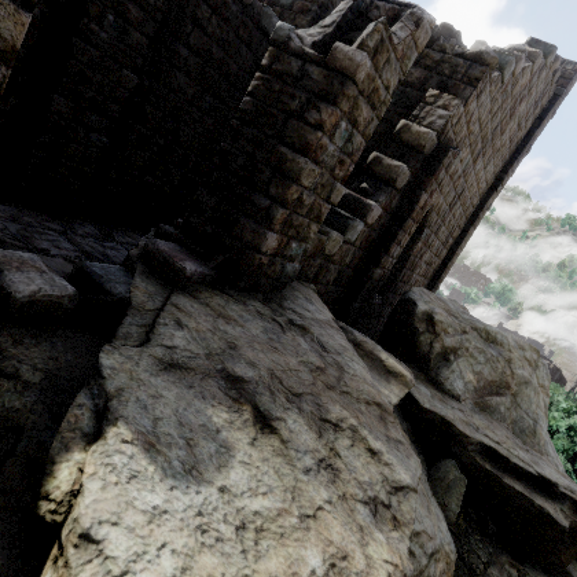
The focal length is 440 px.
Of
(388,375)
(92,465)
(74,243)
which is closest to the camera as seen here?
(92,465)

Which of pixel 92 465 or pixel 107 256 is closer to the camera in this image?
pixel 92 465

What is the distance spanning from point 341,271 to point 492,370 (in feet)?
17.5

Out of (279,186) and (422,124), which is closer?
(279,186)

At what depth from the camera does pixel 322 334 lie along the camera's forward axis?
5841mm

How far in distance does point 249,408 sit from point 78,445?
1433 millimetres

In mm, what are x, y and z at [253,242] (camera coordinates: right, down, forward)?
(-445, -581, 5603)

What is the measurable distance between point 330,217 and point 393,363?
10.0 feet

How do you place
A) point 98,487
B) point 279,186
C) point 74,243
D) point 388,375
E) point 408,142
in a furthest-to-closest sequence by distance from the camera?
point 408,142 > point 74,243 > point 388,375 > point 279,186 > point 98,487

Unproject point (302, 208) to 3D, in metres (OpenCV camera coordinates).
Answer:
(0.19, -1.07, 5.90)

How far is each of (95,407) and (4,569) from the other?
3.11 ft

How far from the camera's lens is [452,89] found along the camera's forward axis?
399 inches

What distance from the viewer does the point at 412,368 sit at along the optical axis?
10.1 meters

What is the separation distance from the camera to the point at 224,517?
2.51m

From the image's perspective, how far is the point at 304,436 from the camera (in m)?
3.69

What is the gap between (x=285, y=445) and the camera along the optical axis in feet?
11.3

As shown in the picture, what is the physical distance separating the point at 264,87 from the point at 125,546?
5301 millimetres

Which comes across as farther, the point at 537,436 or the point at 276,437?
the point at 537,436

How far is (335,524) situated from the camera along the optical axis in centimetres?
294

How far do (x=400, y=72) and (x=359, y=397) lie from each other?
436 cm

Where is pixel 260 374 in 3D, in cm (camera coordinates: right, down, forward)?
(-26, 80, 405)

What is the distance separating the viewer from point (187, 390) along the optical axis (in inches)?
133

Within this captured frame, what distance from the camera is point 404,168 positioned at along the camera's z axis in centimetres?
904
